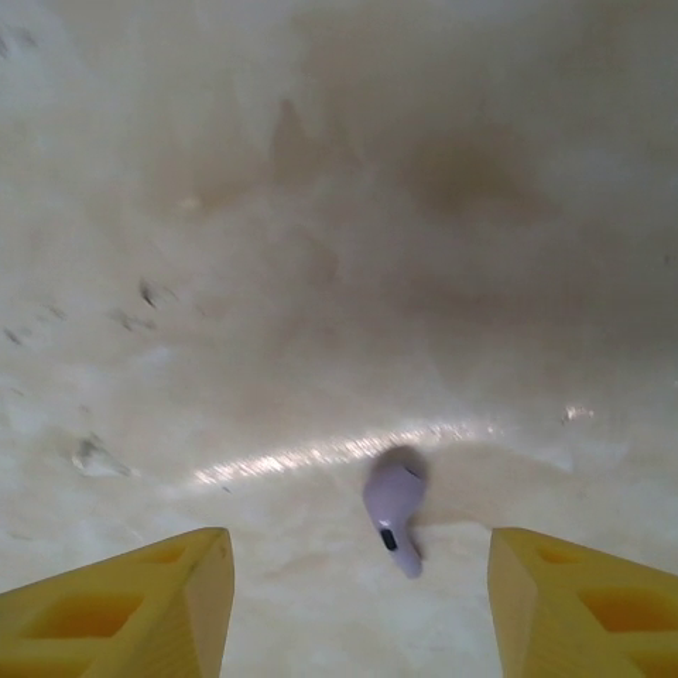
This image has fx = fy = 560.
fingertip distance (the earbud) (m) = 0.051
